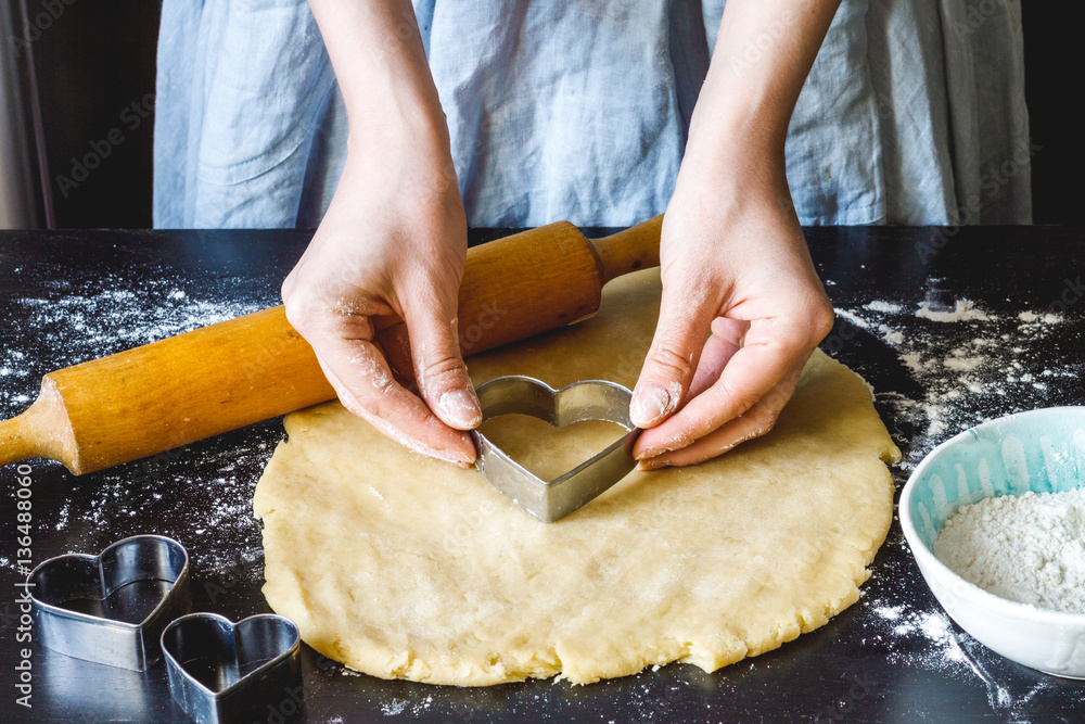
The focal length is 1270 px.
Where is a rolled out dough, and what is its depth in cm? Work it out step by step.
Pixel: (592, 566)
Edges: (267, 561), (892, 500)
Apparent size = sqrt((892 - 267)^2 + (561 - 500)^2) = 628 px
Real size ≈ 27.4 cm
Depth = focal length * real size / apparent size = 1270 * 27.4 / 628 = 55.4 cm
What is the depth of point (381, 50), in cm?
62.5
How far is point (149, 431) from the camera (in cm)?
59.6
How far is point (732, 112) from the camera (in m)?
0.607
